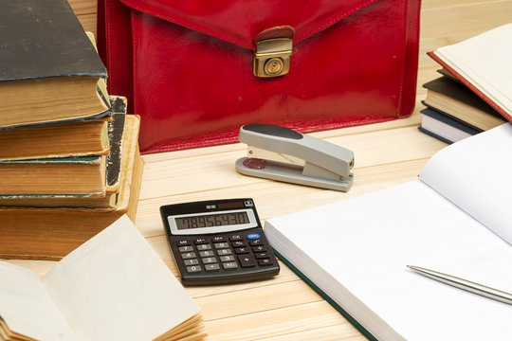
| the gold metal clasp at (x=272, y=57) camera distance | 135.1 cm |
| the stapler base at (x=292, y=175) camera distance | 129.8 cm |
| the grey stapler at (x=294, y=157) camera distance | 129.7 cm |
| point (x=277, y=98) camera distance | 139.2 cm |
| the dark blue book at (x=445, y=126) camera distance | 139.5 cm |
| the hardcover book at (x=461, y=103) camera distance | 136.1 cm |
